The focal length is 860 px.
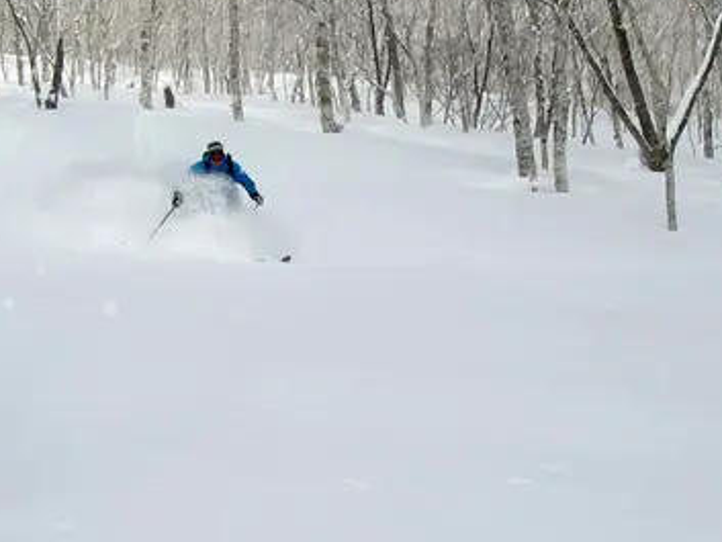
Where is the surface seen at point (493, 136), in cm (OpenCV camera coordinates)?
(345, -350, 2211)

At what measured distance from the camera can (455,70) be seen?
3153 centimetres

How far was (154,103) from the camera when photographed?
84.3ft

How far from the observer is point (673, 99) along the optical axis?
143ft

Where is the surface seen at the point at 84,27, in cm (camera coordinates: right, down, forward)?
(-1234, -1097, 3964)

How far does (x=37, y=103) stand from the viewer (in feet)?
77.0

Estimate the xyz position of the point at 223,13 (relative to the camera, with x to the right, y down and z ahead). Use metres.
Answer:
(-7.12, -13.57, 45.92)

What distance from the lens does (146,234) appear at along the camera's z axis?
1241cm

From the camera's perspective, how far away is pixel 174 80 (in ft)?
132

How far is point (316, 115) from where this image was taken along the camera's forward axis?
970 inches

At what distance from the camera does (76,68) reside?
4118cm

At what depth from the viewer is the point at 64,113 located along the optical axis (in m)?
20.5

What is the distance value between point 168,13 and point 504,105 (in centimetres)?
1660
